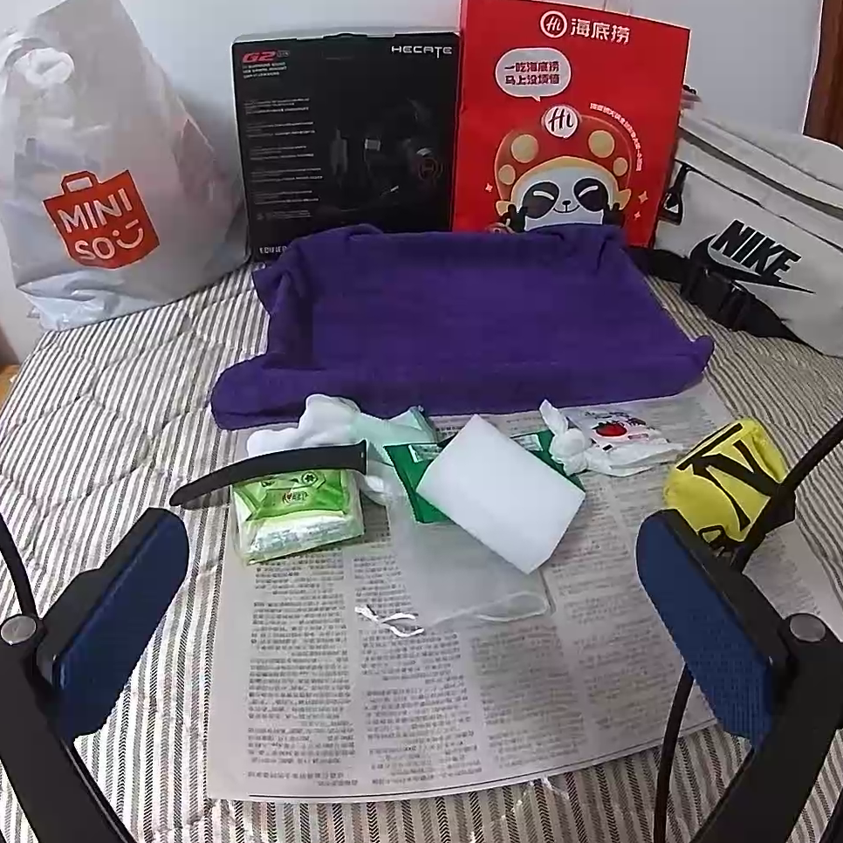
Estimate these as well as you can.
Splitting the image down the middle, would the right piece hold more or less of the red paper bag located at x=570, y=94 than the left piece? more
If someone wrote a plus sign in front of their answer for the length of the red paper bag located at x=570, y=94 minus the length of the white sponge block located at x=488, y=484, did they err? no
